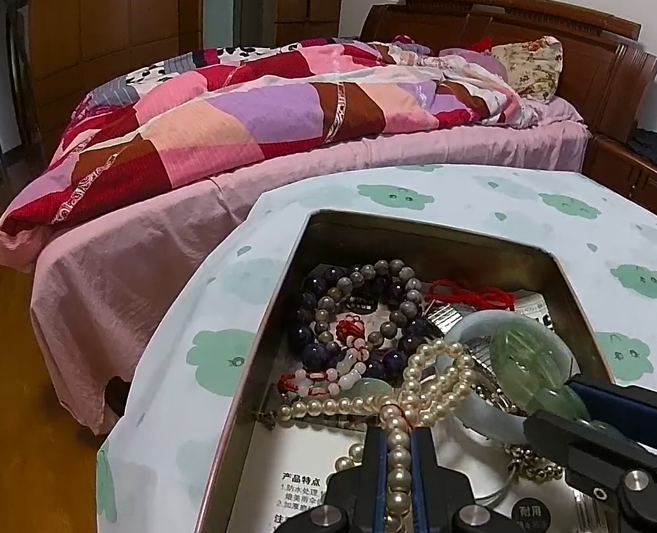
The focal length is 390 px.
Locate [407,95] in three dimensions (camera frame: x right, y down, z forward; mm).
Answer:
(208, -513, 1059)

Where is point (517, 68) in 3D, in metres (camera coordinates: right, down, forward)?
(0.783, -0.940, 1.450)

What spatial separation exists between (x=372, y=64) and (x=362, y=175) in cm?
107.9

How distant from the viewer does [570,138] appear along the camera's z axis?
4.158ft

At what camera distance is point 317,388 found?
0.516 feet

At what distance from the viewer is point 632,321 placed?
21.9 centimetres

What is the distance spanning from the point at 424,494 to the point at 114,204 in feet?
2.48

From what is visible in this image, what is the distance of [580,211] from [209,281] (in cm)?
35.2

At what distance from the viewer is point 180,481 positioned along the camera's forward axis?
0.442ft

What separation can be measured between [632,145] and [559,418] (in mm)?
1737

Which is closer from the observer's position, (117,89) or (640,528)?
(640,528)

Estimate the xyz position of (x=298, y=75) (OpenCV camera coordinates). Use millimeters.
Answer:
(-108, -576, 1069)

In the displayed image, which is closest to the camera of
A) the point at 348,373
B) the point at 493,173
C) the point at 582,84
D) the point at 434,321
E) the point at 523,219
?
the point at 348,373

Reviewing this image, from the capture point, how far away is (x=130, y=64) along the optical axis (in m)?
2.40

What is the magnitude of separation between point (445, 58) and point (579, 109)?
2.128 feet

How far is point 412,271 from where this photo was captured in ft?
0.70

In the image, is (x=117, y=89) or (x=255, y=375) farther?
(x=117, y=89)

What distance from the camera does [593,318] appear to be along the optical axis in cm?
22.3

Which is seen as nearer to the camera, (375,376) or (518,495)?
(518,495)

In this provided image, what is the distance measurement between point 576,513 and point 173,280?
2.470ft

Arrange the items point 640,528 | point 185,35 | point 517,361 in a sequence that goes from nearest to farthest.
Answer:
point 640,528 → point 517,361 → point 185,35

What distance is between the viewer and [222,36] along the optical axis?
10.711 feet

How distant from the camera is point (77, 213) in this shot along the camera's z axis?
2.086 ft
